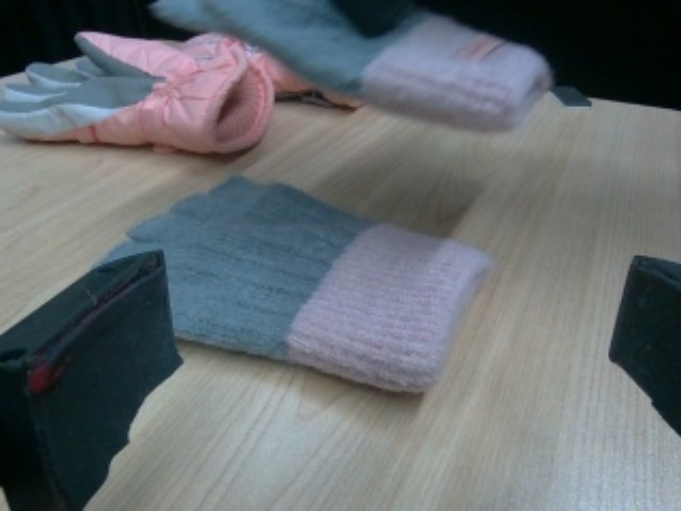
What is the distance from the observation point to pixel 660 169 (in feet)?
0.917

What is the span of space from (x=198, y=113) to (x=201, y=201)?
68mm

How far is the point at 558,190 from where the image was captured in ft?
0.855

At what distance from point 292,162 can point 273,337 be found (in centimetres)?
16.0

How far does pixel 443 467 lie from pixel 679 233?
7.14 inches

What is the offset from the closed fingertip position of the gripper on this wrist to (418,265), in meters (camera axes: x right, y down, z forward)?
(0.019, -0.004, 0.071)

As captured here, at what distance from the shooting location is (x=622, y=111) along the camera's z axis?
361mm

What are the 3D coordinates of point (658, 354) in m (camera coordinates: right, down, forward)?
(0.058, 0.018, 0.082)

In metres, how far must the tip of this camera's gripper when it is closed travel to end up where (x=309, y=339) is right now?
0.054

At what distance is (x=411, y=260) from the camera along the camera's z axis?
7.39 inches

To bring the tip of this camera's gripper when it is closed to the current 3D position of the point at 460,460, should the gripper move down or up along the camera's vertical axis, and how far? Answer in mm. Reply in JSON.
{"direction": "down", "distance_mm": 53}

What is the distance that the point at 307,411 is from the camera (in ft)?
0.489

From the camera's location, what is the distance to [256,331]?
16.4 centimetres

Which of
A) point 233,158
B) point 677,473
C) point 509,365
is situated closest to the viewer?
point 677,473

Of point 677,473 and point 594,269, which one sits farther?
point 594,269

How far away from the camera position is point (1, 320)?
0.186 meters

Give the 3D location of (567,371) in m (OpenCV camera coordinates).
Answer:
(0.079, 0.040, 0.159)

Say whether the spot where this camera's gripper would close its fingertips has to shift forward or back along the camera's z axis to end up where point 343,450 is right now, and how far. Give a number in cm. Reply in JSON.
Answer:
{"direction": "forward", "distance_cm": 2.5}

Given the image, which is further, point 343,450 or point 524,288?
point 524,288

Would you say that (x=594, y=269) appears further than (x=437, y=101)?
Yes

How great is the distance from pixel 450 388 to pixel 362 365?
1.24 inches

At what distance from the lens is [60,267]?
21.4 centimetres

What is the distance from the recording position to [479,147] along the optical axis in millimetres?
308

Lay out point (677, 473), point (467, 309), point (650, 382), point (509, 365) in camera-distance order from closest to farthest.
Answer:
point (650, 382) → point (677, 473) → point (509, 365) → point (467, 309)

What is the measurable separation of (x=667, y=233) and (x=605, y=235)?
0.032 meters

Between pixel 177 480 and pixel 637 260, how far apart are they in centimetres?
12.9

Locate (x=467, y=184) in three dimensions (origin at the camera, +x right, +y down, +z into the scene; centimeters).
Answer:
(7.4, -4.2, 26.9)
